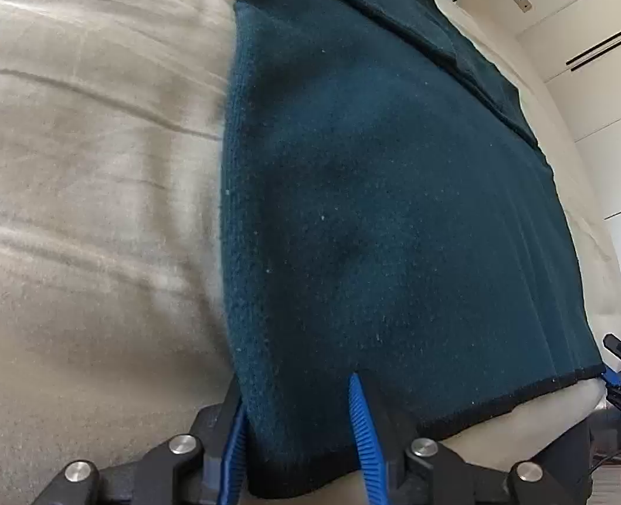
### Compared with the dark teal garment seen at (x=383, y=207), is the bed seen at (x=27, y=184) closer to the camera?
Yes

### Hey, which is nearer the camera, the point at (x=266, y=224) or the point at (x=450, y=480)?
The point at (x=450, y=480)

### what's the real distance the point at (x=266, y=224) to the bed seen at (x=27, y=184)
8.2 cm

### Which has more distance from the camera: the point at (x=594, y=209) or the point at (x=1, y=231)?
The point at (x=594, y=209)

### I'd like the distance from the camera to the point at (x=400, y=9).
30.6 cm

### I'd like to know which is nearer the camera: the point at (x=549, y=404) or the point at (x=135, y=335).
The point at (x=135, y=335)

